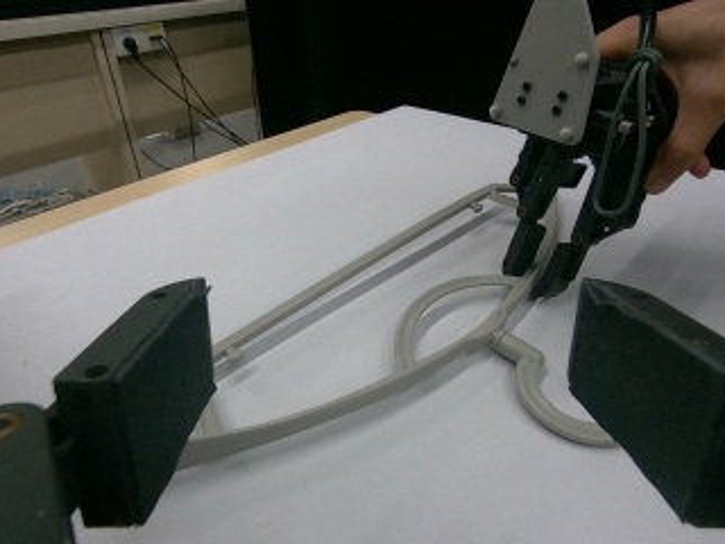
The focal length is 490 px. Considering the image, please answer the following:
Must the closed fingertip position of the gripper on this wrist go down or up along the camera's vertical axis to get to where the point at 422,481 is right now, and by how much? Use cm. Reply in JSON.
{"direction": "down", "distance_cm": 8.5}

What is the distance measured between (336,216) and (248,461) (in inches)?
9.71

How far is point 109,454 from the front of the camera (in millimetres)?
66

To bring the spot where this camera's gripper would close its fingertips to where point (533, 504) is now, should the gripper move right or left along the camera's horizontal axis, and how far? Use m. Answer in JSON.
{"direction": "right", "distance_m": 0.065}

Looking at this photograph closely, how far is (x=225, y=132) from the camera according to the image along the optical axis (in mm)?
1879

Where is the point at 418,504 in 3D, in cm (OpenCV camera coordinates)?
(2.4, 9.9, 20.9)

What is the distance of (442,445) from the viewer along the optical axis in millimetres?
234

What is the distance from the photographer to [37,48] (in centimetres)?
135.5

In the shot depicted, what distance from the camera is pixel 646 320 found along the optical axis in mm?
80

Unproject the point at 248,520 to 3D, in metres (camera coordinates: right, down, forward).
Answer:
(-0.048, 0.104, 0.204)

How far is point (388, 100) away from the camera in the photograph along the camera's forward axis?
1.368 m

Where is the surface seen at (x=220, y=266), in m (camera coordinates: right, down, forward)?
(-0.106, -0.004, 0.367)

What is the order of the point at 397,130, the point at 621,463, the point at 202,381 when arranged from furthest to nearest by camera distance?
the point at 397,130 → the point at 621,463 → the point at 202,381

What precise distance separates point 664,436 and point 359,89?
147.1cm

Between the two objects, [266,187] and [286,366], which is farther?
[266,187]

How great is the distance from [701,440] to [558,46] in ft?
0.773

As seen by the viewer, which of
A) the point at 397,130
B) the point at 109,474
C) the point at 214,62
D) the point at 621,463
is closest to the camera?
the point at 109,474

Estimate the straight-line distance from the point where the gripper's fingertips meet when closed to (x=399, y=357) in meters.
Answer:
0.167

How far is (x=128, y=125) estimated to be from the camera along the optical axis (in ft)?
5.292

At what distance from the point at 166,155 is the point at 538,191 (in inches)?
86.17

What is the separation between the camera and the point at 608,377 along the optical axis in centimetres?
8.9

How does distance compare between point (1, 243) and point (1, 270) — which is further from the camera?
point (1, 243)

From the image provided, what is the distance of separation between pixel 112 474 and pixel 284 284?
0.916ft

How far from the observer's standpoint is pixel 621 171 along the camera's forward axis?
0.897 feet

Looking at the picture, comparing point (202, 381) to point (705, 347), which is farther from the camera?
point (202, 381)

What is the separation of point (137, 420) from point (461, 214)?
38.5 centimetres

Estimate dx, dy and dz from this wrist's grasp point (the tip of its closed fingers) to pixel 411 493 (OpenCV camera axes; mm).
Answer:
(14, 88, 100)
